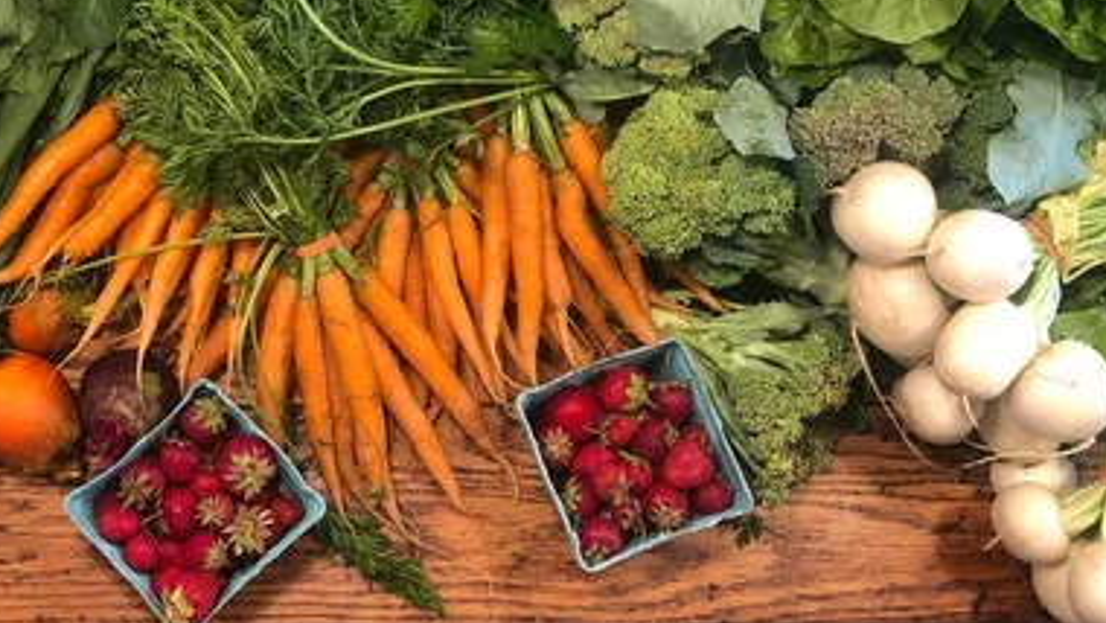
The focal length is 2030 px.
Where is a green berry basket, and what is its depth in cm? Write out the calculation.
Location: (149, 443)
Edge pixels: (77, 525), (309, 487)
Size in the image = √((309 − 77)² + (525 − 487)²) = 235 px
Real size ≈ 13.7 cm
Depth = focal length × real size / size in the image = 2030 × 13.7 / 235 = 118.3 cm
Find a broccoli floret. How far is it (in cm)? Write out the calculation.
Location: (775, 388)
Edge pixels: (743, 310), (810, 473)
Size in the image = √((810 − 743)² + (473 − 310)²) = 176 px
Real size ≈ 10.6 cm
Depth = focal length × real size / size in the image = 2030 × 10.6 / 176 = 122.3 cm
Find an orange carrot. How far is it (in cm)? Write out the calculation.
Location: (528, 251)
Edge pixels: (525, 149), (534, 382)
Size in the image = √((534 − 525)² + (382 − 149)²) = 233 px
Real size ≈ 14.8 cm
Depth = focal length × real size / size in the image = 2030 × 14.8 / 233 = 128.9 cm
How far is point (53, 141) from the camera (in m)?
1.30
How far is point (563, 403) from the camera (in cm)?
121.8
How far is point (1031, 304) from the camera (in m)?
1.18
